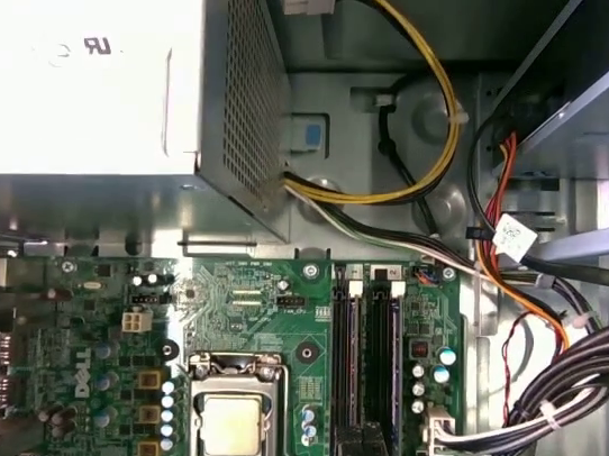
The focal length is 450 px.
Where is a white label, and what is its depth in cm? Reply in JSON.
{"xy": [514, 238], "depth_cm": 15.6}
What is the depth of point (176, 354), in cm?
23.7
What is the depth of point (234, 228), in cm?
18.8
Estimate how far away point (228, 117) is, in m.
0.12
